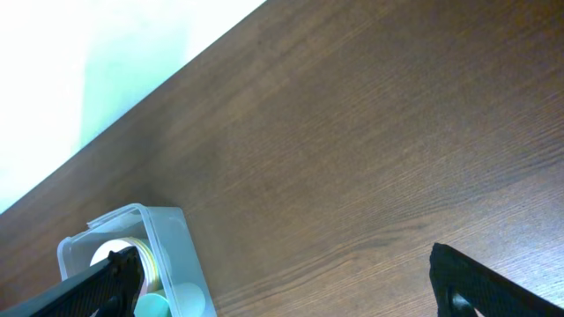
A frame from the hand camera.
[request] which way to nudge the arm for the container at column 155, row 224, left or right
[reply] left
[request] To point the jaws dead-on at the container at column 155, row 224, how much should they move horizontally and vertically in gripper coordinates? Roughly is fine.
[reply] left: 7 inches / down: 7 inches
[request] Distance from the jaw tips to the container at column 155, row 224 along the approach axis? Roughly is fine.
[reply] 10 inches
